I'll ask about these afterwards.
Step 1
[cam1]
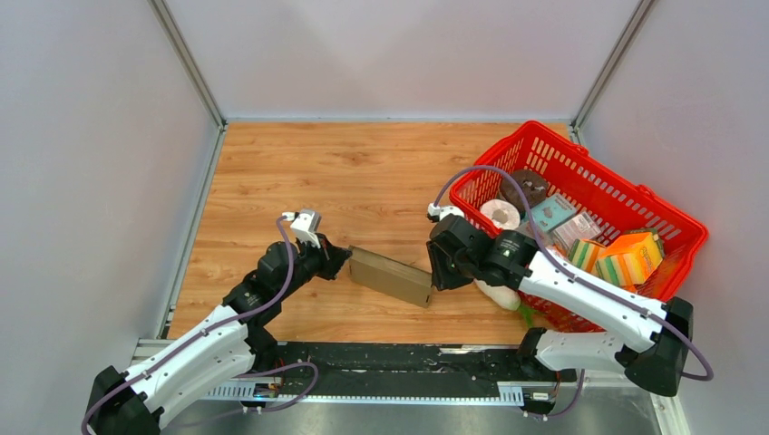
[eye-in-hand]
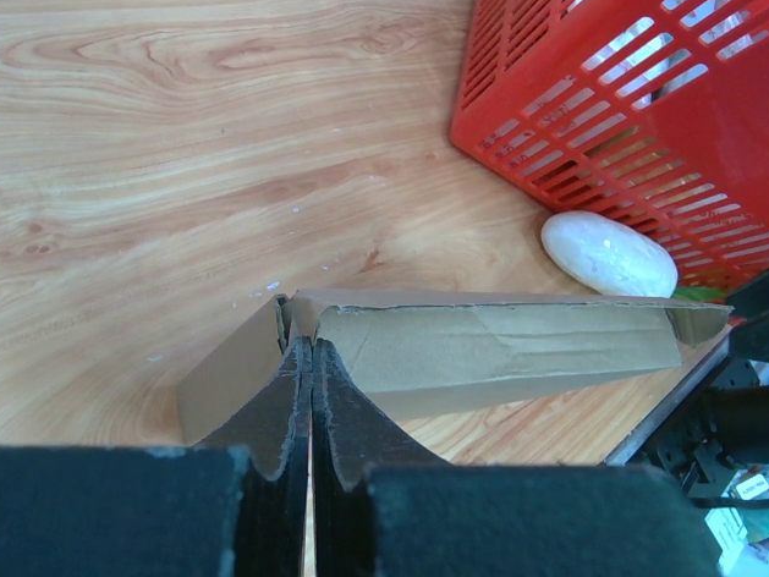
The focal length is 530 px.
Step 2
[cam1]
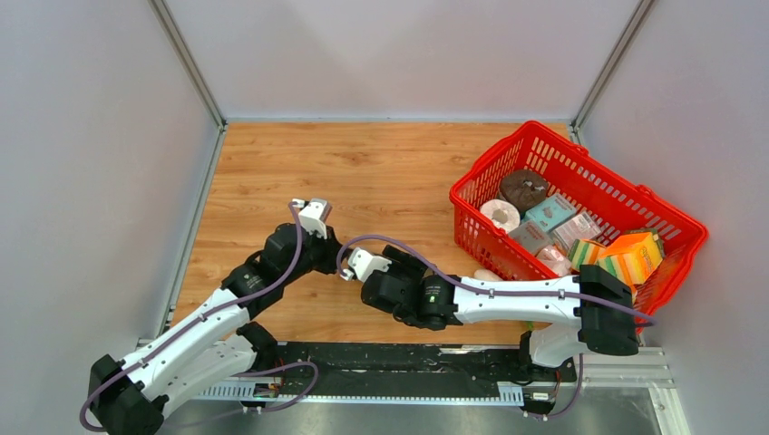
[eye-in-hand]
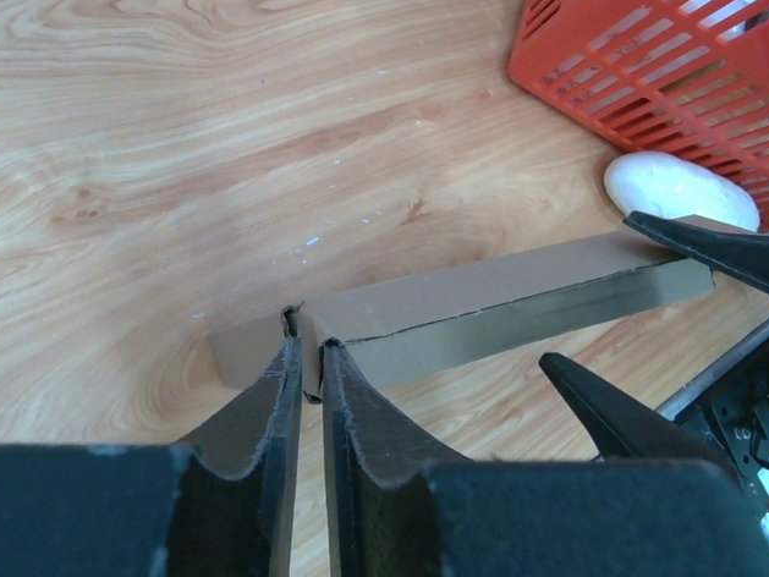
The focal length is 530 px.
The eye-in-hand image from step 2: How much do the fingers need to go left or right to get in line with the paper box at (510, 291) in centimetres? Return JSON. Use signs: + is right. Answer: {"right_cm": 7.0}
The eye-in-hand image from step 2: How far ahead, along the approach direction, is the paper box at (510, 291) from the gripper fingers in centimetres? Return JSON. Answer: {"estimate_cm": 3.7}
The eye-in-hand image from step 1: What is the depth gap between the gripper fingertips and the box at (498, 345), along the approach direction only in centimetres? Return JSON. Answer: {"estimate_cm": 2.5}
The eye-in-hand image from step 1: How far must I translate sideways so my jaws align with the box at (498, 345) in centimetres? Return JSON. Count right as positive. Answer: {"right_cm": 6.8}
